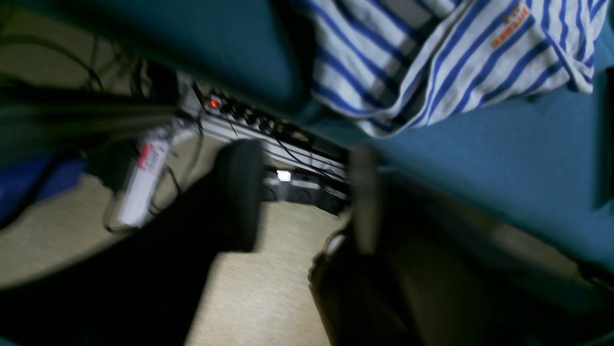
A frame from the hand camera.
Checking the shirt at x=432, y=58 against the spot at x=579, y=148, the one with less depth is the shirt at x=432, y=58.
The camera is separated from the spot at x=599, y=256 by 26.3 cm.
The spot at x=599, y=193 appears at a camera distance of 23.8 cm.
